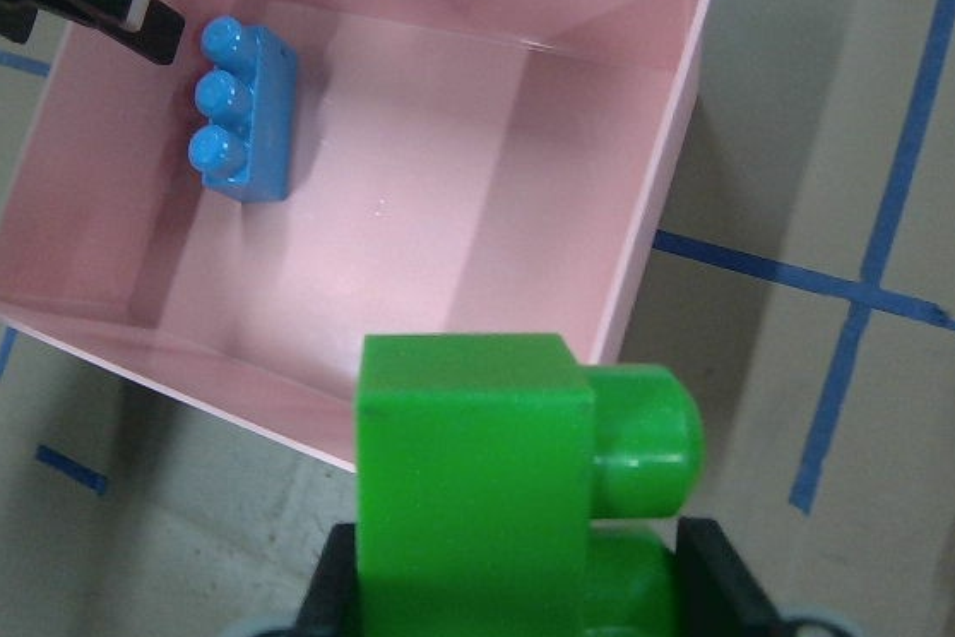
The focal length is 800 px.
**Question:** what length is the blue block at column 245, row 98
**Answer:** 9.8 cm

